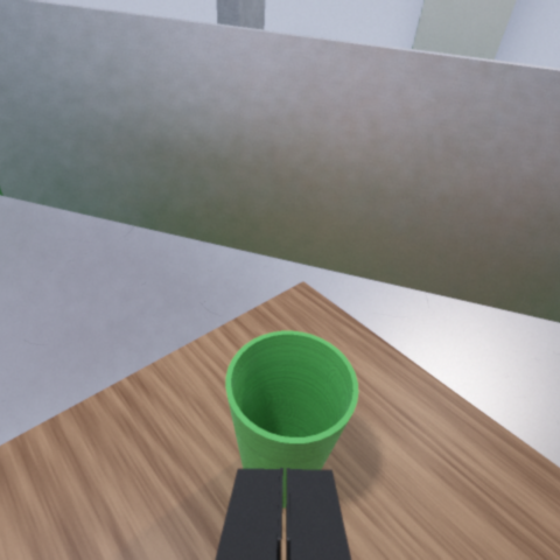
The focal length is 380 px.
How far from the tips of my gripper is the point at 149,350 (millimeters)? Answer: About 284 millimeters
do i go right to grab the point at 355,558? Answer: Yes
Tell me the distance from the viewpoint to the cup @ 289,400. (in millimeters) Answer: About 278 millimeters
find the forward offset of the point at 0,337 from the fingertips along the gripper's pointing direction
(in millimeters) Answer: About 249 millimeters
How far in front of the tool tip does the point at 355,558 sit along the tool axis, ignoring sideways offset (millimeters)? Answer: About 129 millimeters
Are the gripper and the cup @ 289,400 aligned to within 18 millimeters? Answer: No
